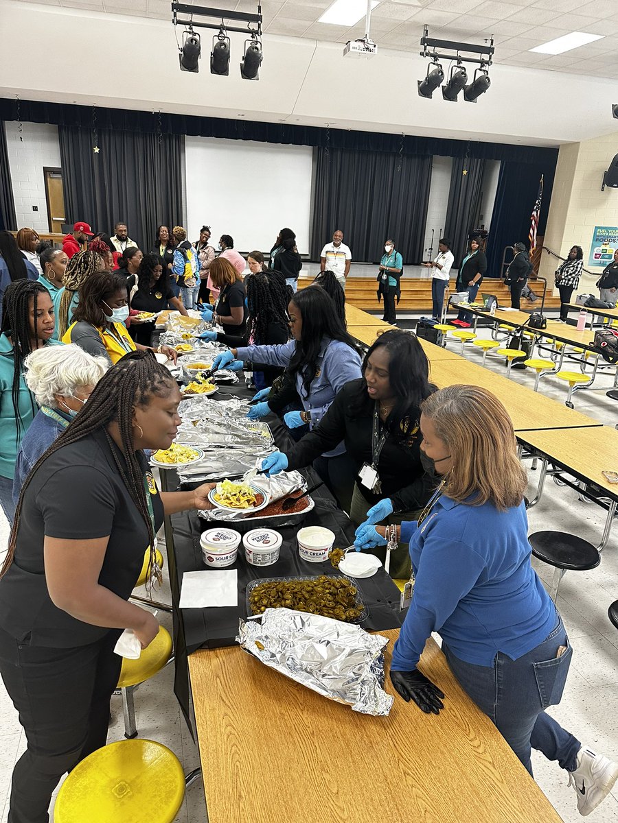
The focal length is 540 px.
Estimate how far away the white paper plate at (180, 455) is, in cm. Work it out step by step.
Edges: (150, 464), (202, 450)
Physical size ≈ 23.5 cm
Size in the image = √((202 - 150)² + (464 - 450)²) = 54 px
Depth = focal length × physical size / size in the image = 540 × 23.5 / 54 = 235.0 cm
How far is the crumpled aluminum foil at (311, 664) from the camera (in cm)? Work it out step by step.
Edges: (239, 629), (392, 697)
Physical size ≈ 40.5 cm
Size in the image = √((392 - 239)² + (697 - 629)²) = 167 px
Depth = focal length × physical size / size in the image = 540 × 40.5 / 167 = 131.0 cm
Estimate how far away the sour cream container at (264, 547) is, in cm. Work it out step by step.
Edges: (242, 541), (282, 541)
Physical size ≈ 12.7 cm
Size in the image = 282 - 242 = 40 px
Depth = focal length × physical size / size in the image = 540 × 12.7 / 40 = 171.4 cm
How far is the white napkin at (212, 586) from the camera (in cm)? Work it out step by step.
Edges: (180, 591), (238, 589)
Physical size ≈ 17.1 cm
Size in the image = √((238 - 180)² + (591 - 589)²) = 58 px
Depth = focal length × physical size / size in the image = 540 × 17.1 / 58 = 159.2 cm
